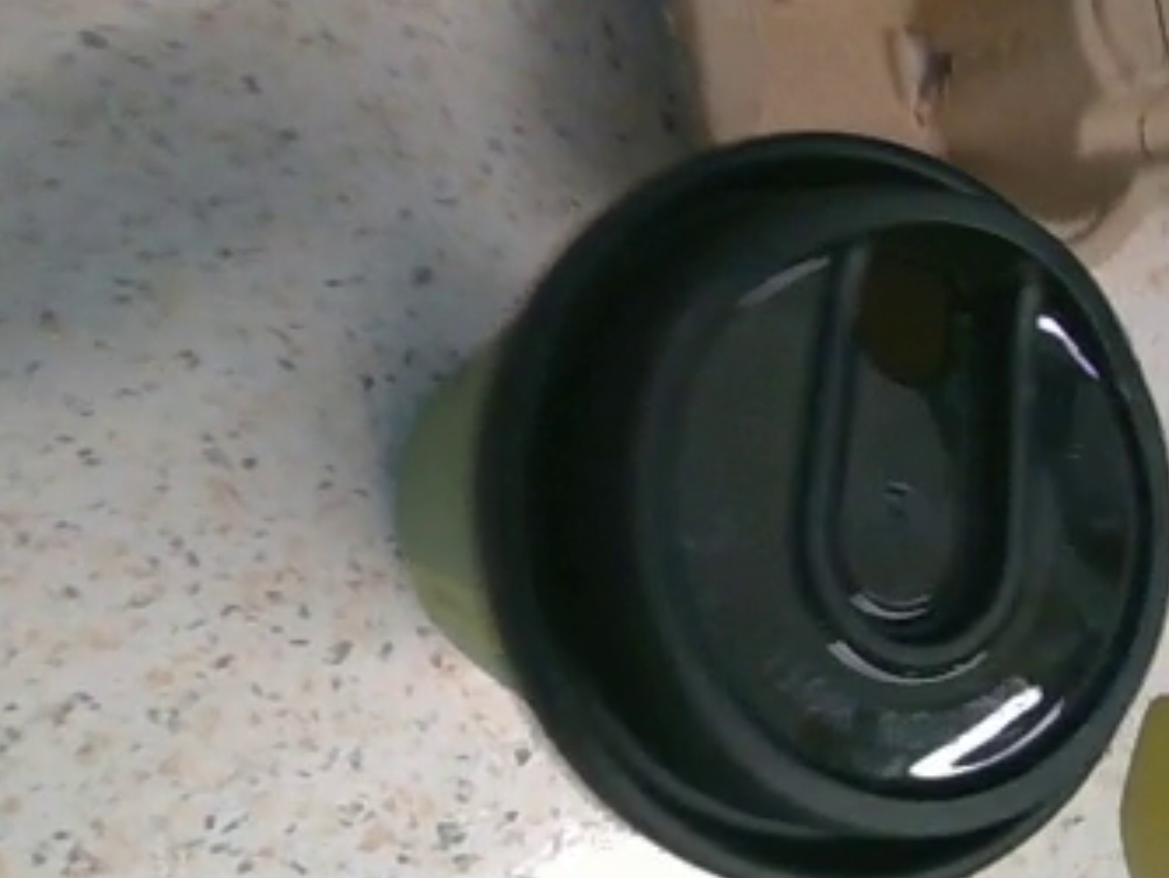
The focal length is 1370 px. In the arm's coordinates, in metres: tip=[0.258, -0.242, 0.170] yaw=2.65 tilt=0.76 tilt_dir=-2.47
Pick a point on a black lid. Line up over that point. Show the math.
Black lid: pixel (827, 508)
Going straight down, the gripper lands at: (234, 633)
Error right in the image ≈ 0.044 m
Error up in the image ≈ 0.019 m
Image right, in the arm's axes = (cos(yaw), sin(yaw)) = (cos(2.65), sin(2.65)) = (-0.882, 0.472)
Image up, in the arm's axes = (-sin(yaw), cos(yaw)) = (-0.472, -0.882)
Move = error right · image right + error up · image up = 0.044 · (-0.882, 0.472) + 0.019 · (-0.472, -0.882) = (-0.048, 0.004) m
Target = tip + move = (0.258, -0.242) + (-0.048, 0.004) = (0.210, -0.238) m
Length of the move = √((-0.048)² + 0.004²) = 0.048 m
Lined up before the move (within 0.02 m)? 0.048 ≥ 0.02, so no
